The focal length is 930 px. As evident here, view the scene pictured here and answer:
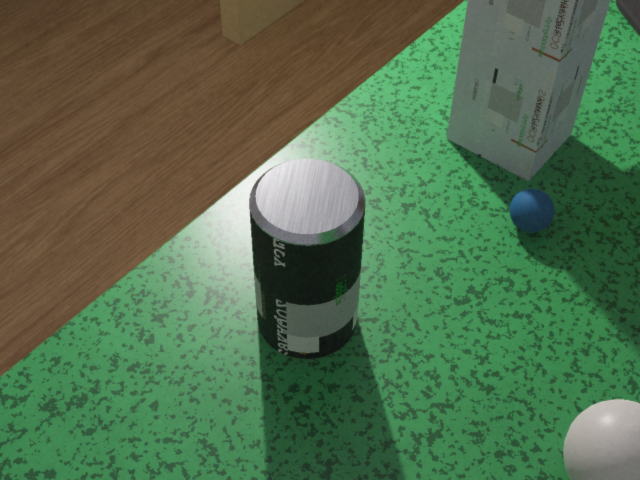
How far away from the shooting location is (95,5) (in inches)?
87.17

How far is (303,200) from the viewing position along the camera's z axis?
52.3 centimetres

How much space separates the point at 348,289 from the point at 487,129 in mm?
209

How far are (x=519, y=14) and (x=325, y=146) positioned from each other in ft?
0.609

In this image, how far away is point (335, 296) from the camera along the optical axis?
551mm

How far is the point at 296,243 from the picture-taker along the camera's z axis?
0.508 metres

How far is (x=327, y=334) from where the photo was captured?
22.73 inches

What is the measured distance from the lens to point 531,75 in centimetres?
63.8

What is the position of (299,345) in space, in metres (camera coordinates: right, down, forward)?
(-0.013, 0.066, 0.583)

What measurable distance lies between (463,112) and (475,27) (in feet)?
0.253

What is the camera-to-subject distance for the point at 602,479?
0.499 meters

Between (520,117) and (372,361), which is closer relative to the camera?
(372,361)

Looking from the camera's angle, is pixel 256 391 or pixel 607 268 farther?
pixel 607 268

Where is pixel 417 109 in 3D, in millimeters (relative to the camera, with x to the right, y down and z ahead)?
(79, -105, 755)

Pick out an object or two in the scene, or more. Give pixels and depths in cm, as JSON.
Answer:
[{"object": "can", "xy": [307, 256], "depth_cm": 51.5}]

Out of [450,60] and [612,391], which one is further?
[450,60]

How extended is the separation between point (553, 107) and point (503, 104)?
0.035 m

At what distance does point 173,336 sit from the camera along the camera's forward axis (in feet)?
2.001
